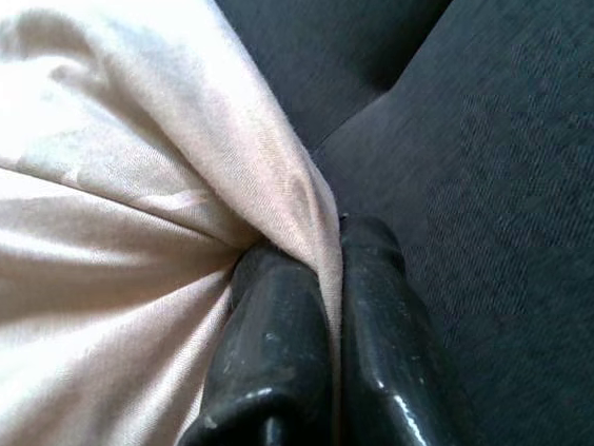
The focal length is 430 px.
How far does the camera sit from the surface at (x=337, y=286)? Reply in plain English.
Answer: Roughly 6.5 cm.
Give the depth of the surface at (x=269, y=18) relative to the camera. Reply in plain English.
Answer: That's 24.4 cm.
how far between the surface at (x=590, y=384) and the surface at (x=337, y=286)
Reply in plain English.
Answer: Roughly 10.8 cm.
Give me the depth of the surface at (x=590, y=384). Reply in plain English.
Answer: About 12.6 cm from the camera.
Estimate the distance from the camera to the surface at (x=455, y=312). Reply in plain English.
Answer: Maybe 16.0 cm.
